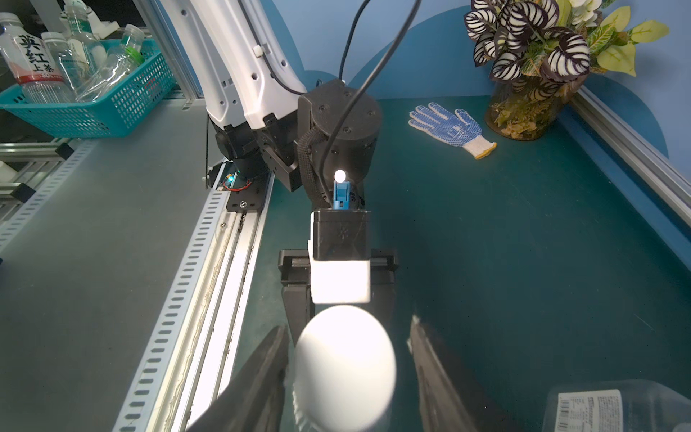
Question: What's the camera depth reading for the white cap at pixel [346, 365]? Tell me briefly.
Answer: Roughly 82 mm from the viewpoint.

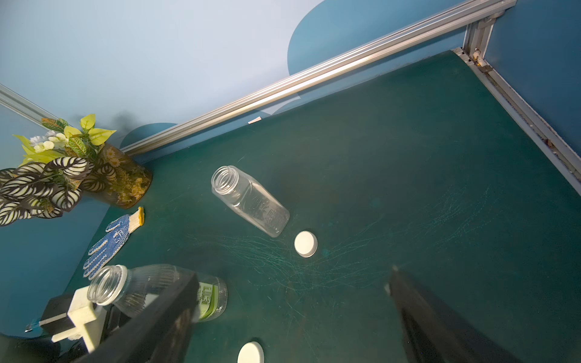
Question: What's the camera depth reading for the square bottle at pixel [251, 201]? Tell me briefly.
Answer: Roughly 316 mm from the viewpoint.

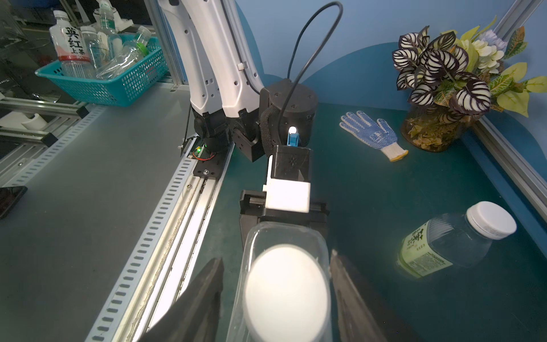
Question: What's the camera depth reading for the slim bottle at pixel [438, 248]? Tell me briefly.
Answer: Roughly 286 mm from the viewpoint.

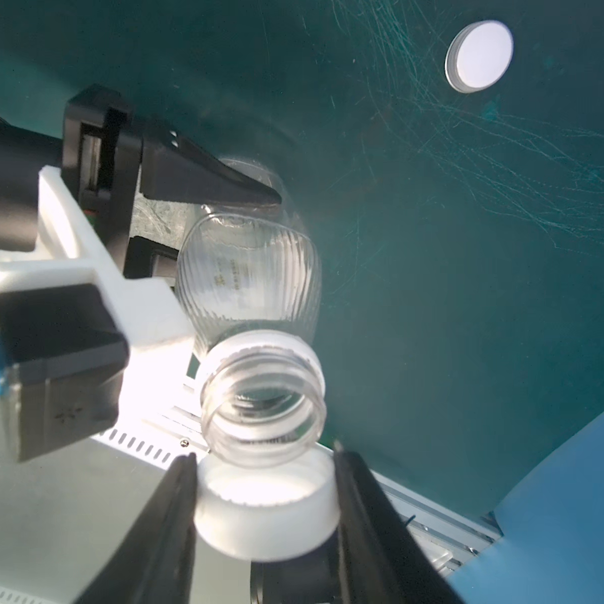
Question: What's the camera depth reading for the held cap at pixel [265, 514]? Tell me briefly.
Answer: Roughly 76 mm from the viewpoint.

